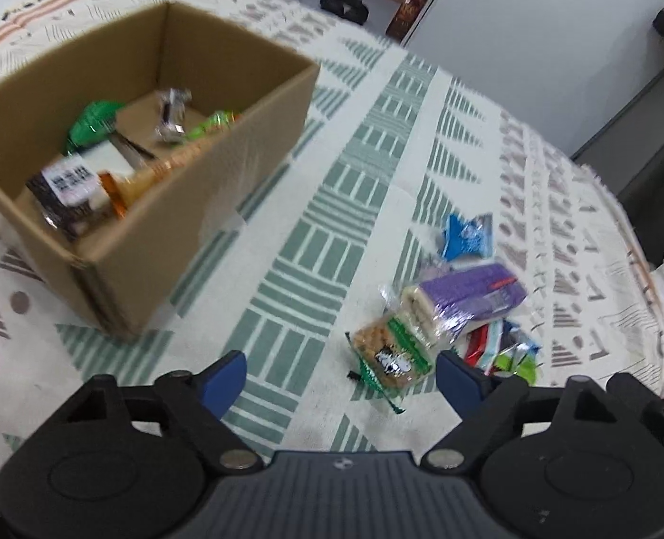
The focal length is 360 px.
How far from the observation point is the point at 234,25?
0.666 feet

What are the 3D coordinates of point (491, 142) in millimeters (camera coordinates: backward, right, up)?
(-429, 218, 175)

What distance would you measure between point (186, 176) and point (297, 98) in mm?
104

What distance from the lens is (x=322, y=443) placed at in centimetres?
19.0

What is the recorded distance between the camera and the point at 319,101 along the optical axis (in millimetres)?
348

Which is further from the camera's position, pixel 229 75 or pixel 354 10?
pixel 354 10

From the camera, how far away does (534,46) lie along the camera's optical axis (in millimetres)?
1030

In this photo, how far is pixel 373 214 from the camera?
0.946ft

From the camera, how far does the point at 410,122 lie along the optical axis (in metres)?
0.383

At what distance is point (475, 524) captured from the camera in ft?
0.135

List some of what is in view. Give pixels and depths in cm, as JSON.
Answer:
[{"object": "green peanut packet", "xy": [390, 351], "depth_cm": 20.8}, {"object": "patterned cloth", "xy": [393, 144], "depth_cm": 34.9}]

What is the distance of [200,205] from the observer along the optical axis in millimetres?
161

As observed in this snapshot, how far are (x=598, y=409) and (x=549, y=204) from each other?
1.392ft

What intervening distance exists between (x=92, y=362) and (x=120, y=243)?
0.105 meters

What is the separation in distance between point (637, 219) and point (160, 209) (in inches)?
28.54

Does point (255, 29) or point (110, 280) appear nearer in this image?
point (110, 280)

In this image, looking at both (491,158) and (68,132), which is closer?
(68,132)

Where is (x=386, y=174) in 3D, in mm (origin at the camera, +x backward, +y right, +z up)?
(-320, 51, 89)
